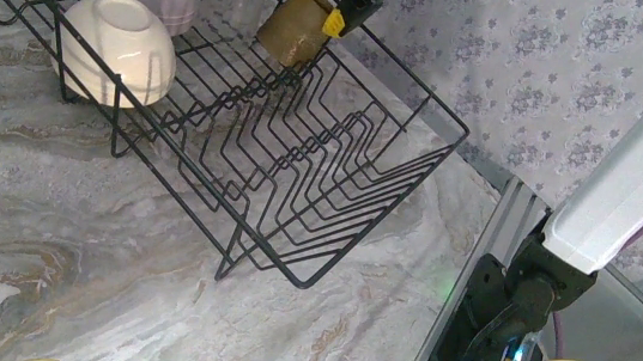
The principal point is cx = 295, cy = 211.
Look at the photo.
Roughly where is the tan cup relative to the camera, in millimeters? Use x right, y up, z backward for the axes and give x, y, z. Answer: [-5, 200, -537]
